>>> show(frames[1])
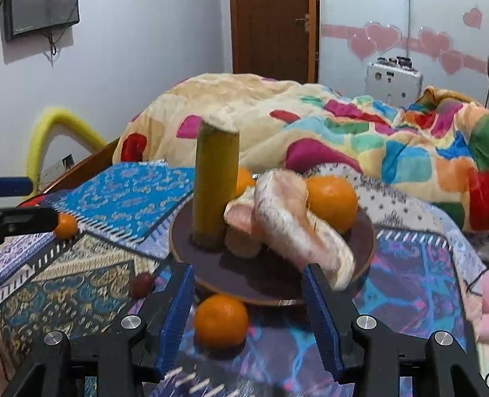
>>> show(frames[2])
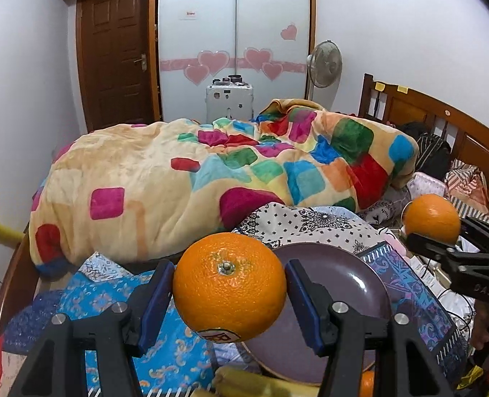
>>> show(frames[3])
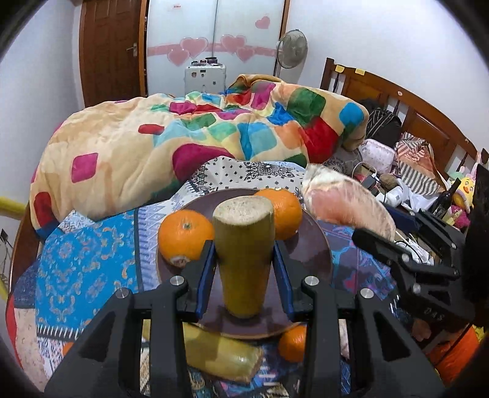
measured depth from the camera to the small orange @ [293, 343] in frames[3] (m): 0.12
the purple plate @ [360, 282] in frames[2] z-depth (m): 0.25
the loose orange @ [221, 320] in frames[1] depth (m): 0.16
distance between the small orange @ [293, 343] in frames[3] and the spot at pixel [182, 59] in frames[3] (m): 2.10
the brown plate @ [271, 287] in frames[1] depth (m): 0.20
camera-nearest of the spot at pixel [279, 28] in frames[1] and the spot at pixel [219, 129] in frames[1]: spot at pixel [219, 129] in frames[1]
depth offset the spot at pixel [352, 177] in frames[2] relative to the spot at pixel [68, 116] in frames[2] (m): -1.11
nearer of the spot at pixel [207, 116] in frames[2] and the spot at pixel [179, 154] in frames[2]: spot at pixel [179, 154] in frames[2]
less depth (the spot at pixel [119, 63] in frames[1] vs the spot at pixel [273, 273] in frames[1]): spot at pixel [273, 273] in frames[1]
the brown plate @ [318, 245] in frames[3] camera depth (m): 0.21
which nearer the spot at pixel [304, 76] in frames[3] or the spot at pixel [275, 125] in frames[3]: spot at pixel [275, 125] in frames[3]
